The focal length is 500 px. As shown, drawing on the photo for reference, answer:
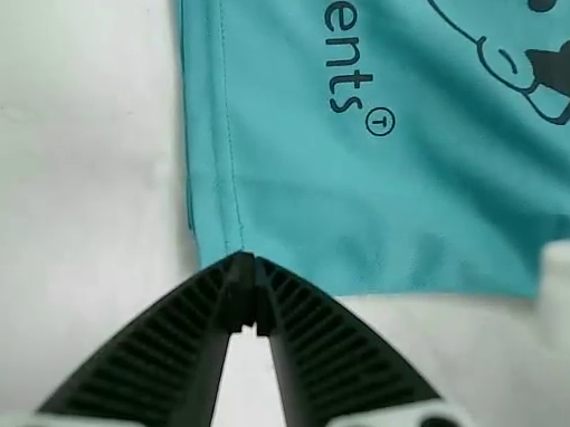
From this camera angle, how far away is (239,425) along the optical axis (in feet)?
0.692

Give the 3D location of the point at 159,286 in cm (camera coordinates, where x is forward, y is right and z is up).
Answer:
(21.0, -5.2, -3.0)

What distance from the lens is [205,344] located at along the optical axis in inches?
3.86

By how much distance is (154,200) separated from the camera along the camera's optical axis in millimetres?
209

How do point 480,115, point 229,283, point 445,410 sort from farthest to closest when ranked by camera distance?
point 480,115
point 229,283
point 445,410

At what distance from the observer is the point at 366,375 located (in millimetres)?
89

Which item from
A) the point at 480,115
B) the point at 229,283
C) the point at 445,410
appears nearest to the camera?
the point at 445,410

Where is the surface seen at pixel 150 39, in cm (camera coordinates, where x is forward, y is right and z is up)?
(20.6, -5.6, 7.2)

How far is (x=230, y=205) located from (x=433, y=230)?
0.079 metres

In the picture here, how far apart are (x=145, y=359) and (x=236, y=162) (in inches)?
4.59

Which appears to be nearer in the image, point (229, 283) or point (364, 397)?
point (364, 397)

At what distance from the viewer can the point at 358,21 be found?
7.68 inches

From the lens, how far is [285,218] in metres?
0.199

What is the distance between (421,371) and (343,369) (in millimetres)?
130

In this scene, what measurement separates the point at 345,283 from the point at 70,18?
157 mm

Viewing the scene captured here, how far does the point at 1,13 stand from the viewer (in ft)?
0.684

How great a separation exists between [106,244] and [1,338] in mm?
60

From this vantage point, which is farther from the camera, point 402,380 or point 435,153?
point 435,153

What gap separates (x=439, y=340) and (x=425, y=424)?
13.4cm

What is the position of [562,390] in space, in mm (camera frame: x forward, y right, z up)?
(201, 108, -69)

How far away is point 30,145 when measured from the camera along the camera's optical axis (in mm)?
210

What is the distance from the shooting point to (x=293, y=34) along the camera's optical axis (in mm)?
197
